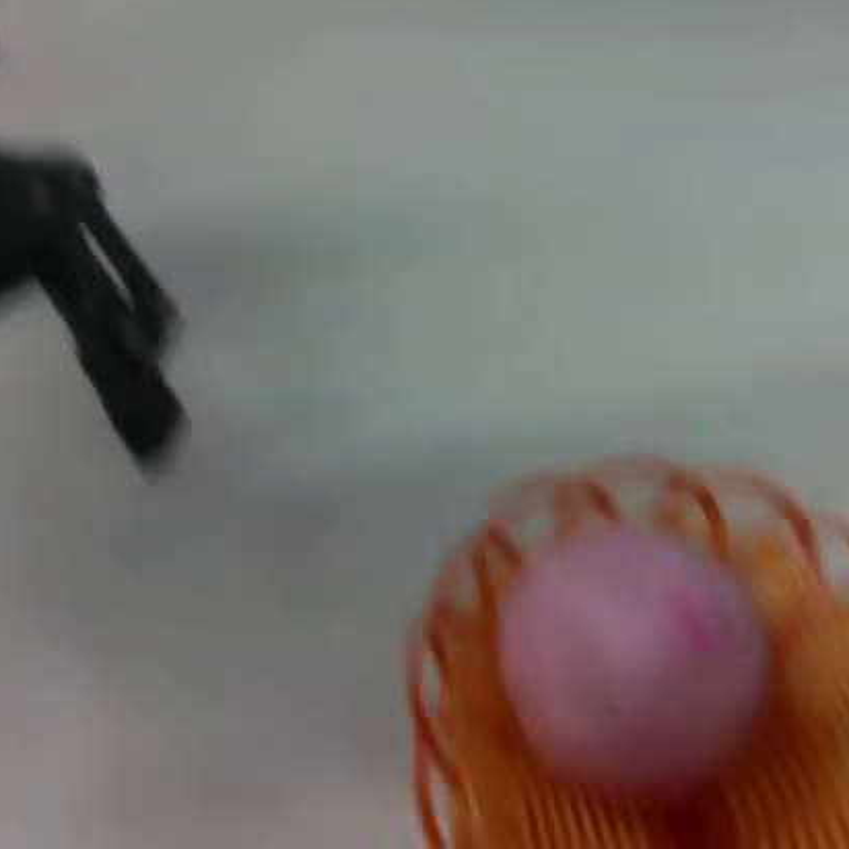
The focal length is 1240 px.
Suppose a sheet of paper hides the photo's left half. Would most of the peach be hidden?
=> no
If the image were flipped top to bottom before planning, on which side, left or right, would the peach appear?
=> right
